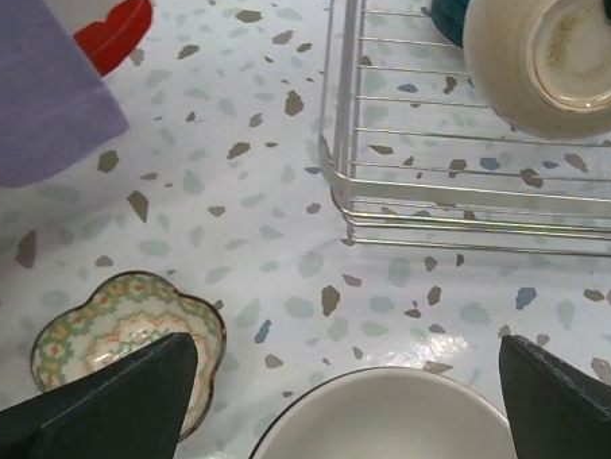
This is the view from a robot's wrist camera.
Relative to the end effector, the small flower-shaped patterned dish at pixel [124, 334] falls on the left.
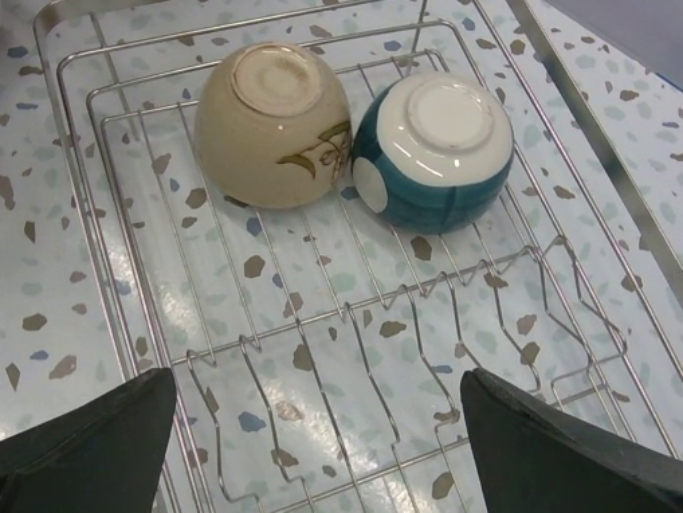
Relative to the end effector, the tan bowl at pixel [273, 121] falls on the left.
